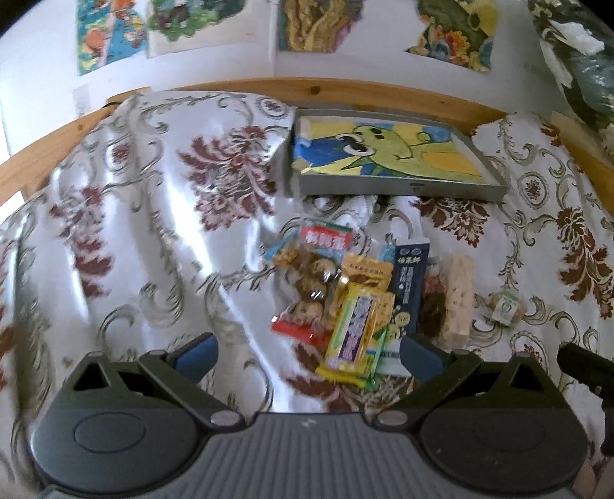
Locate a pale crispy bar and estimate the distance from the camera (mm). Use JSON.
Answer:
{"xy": [456, 297], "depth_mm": 292}

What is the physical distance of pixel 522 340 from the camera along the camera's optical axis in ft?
0.846

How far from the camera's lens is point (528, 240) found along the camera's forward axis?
0.363 meters

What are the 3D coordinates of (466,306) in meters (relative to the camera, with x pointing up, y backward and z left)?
(-0.045, -0.281, -0.175)

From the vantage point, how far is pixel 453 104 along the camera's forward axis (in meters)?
0.505

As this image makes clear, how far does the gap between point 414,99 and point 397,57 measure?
12.2cm

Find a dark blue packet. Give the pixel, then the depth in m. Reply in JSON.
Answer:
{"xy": [408, 280], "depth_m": 0.311}

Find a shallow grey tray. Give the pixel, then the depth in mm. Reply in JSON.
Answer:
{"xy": [395, 188], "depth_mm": 382}

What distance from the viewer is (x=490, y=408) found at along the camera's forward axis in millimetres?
54

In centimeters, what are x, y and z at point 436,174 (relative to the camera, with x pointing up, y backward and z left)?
(15.7, -43.6, -21.8)

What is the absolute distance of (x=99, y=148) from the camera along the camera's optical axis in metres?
0.306

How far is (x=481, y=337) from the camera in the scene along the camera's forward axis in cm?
27.0

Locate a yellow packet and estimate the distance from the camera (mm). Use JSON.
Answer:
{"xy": [354, 334], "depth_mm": 271}

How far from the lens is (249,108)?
0.420 meters

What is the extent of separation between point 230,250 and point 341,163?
0.790 feet

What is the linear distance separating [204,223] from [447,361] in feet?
1.009

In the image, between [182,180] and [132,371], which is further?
[182,180]

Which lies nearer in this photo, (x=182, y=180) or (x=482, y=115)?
(x=182, y=180)

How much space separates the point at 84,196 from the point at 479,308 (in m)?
0.520

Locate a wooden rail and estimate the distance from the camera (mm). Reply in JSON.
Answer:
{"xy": [345, 90], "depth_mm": 505}

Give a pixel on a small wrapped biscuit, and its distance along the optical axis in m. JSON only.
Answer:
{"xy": [506, 307], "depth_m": 0.274}

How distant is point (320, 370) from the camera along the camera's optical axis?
0.842 feet

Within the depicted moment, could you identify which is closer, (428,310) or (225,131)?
(428,310)
